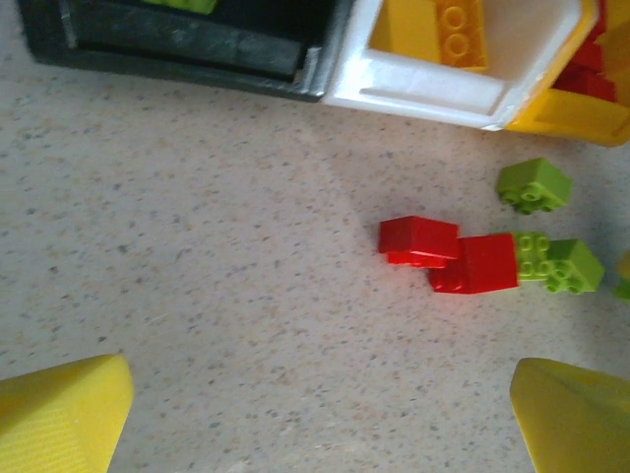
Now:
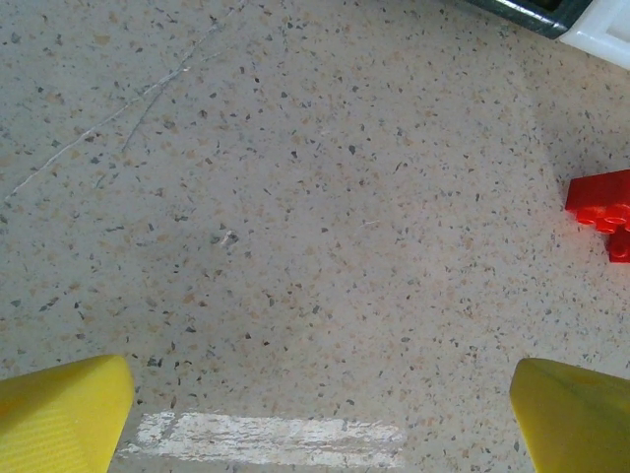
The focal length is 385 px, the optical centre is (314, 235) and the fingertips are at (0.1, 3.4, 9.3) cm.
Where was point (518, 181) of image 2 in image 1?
[321, 237]
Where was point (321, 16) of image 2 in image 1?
[64, 119]
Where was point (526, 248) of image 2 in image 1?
[339, 301]
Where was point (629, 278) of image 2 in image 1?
[456, 303]
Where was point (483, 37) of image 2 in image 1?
[262, 102]
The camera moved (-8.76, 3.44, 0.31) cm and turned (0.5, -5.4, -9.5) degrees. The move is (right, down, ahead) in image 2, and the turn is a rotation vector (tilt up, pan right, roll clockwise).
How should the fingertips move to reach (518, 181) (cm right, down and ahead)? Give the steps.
In image 1: (321, 237)
Lens distortion: small
Corrected for the turn = (321, 237) rotated by (-0.5, 5.4, 9.5) degrees = (357, 245)
Parallax in x = 357 − 518 = -161 px
Pixels from centre = 357 − 314 = 43 px
Depth = (focal length × move right − pixels from centre × move ahead) / parallax = (385 × (-8.76) − 43 × 0.31) / (-161) = (-3372.6 − 13.33) / (-161) = -3385.93 / (-161) = 21.0 cm
Right of the camera = (x − centre x) × depth / focal length = (518 − 314) × 21.0 / 385 = 11.1 cm
Down from the camera = (y − centre y) × depth / focal length = (181 − 235) × 21.0 / 385 = -2.9 cm
Offset = (right, down, depth) − fingertips = (11.1, -2.9, 21.0) − (0.1, 3.4, 9.3) = (11.0, -6.3, 11.7) cm
Would closing now pinch that exact spot? no
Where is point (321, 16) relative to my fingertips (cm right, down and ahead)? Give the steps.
In image 1: (64, 119)
Lens distortion: small
Corrected for the turn = (64, 119) rotated by (-0.5, 5.4, 9.5) degrees = (134, 94)
Parallax in x = 134 − 321 = -187 px
Pixels from centre = 134 − 314 = -180 px
Depth = (focal length × move right − pixels from centre × move ahead) / parallax = (385 × (-8.76) − (-180) × 0.31) / (-187) = (-3372.6 − (-55.8)) / (-187) = -3316.8 / (-187) = 17.7 cm
Right of the camera = (x − centre x) × depth / focal length = (321 − 314) × 17.7 / 385 = 0.3 cm
Down from the camera = (y − centre y) × depth / focal length = (16 − 235) × 17.7 / 385 = -10.1 cm
Offset = (right, down, depth) − fingertips = (0.3, -10.1, 17.7) − (0.1, 3.4, 9.3) = (0.2, -13.5, 8.4) cm
Would closing now pinch that exact spot? no
